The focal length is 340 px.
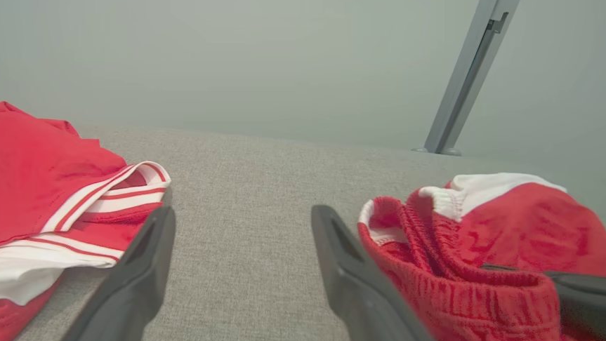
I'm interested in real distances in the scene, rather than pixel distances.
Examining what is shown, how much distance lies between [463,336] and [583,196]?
1.087ft

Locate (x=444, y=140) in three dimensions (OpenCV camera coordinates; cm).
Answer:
(29.6, -6.2, 78.6)

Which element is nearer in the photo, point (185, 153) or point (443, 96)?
point (185, 153)

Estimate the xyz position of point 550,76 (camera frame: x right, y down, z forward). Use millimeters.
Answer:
(462, -175, 718)

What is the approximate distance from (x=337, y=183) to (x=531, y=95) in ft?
1.930

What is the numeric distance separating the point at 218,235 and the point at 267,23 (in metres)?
0.491

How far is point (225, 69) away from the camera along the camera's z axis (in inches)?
26.15

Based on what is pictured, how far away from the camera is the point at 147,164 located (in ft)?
0.931

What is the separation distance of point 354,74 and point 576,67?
409 mm

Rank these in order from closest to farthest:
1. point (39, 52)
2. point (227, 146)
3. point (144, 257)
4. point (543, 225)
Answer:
point (144, 257) < point (543, 225) < point (227, 146) < point (39, 52)

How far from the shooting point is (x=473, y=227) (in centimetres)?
21.2

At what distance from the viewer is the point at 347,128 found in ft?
2.438

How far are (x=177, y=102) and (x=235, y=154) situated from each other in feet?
1.257

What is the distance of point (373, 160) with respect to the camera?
407mm

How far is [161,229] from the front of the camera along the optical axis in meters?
0.088

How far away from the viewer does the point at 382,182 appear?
0.356 m

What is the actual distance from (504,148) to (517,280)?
2.396ft

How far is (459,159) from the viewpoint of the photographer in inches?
17.53

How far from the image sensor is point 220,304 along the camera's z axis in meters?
0.199

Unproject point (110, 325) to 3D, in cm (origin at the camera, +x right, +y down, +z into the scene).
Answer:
(-3.7, 3.0, 6.0)

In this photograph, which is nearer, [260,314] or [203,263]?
[260,314]

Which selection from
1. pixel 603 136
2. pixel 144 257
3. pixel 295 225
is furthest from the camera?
pixel 603 136

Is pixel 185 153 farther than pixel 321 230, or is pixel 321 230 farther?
pixel 185 153
